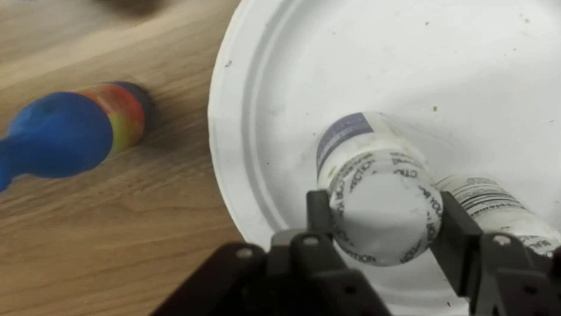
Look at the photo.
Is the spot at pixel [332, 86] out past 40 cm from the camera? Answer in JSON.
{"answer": false}

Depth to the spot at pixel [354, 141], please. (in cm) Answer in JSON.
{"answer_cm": 16.7}

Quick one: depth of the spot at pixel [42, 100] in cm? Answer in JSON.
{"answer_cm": 17.0}

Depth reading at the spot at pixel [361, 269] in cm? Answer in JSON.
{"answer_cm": 24.2}

